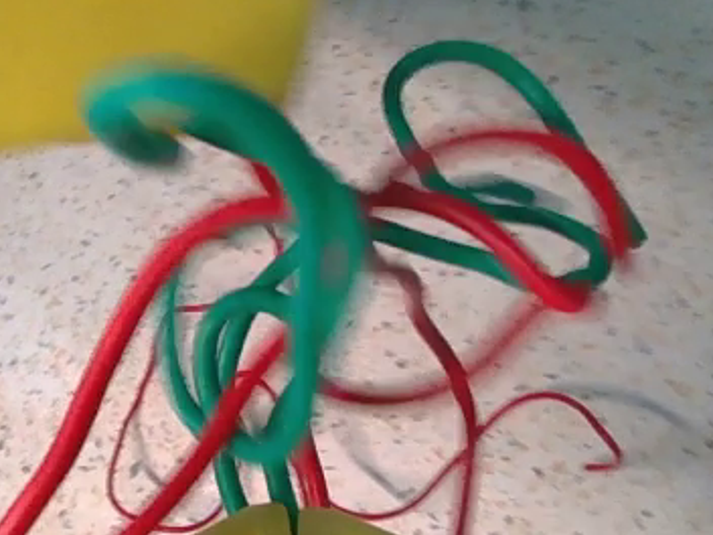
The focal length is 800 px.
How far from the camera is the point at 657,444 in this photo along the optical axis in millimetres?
198

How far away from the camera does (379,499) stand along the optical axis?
219 mm

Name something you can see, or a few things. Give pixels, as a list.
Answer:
- cables [304,266]

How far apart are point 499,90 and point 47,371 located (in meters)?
0.183

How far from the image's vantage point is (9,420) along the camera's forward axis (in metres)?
0.280

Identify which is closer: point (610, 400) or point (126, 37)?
point (126, 37)

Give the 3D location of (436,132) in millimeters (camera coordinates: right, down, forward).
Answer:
(24, -42, 248)

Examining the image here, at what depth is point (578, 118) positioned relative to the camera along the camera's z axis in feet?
0.757

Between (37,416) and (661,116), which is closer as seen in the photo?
(661,116)

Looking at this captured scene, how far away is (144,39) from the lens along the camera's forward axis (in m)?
0.060

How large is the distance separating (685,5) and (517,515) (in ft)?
0.484

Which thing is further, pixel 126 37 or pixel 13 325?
pixel 13 325

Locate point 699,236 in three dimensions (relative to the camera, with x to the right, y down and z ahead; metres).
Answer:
(0.087, -0.008, 0.208)

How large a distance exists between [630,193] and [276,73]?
0.169 m

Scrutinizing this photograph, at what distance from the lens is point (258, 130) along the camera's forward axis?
0.065 meters

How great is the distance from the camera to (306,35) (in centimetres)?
7.0

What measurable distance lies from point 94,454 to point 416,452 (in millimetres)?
113

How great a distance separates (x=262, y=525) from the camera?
3.32 inches
